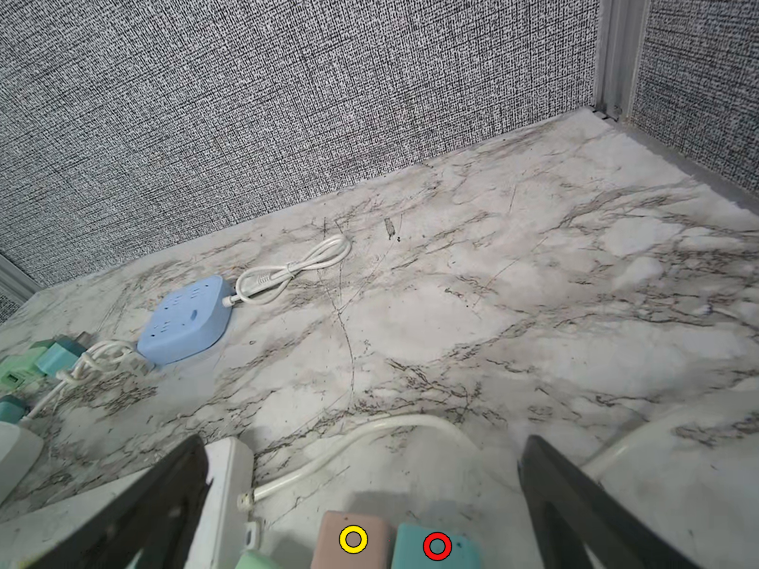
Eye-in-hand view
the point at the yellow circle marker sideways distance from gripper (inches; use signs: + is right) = -0.4
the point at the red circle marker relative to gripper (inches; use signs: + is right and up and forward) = [1.3, -3.8, 0.9]
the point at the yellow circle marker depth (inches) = 6.8
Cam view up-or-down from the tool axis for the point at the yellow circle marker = down
